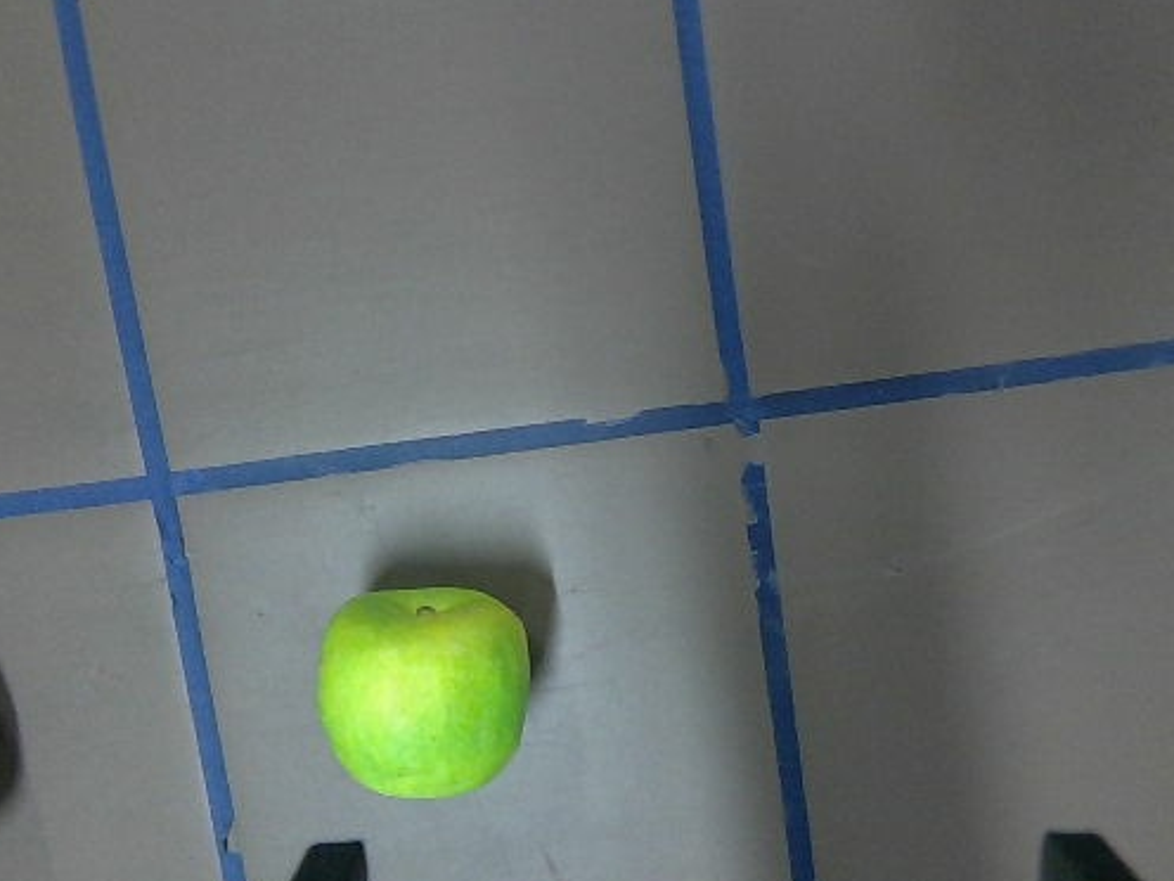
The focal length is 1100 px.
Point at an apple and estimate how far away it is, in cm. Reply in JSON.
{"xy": [424, 680], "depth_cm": 38.0}
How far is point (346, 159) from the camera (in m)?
0.429
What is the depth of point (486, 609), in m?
0.408
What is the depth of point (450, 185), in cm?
43.0
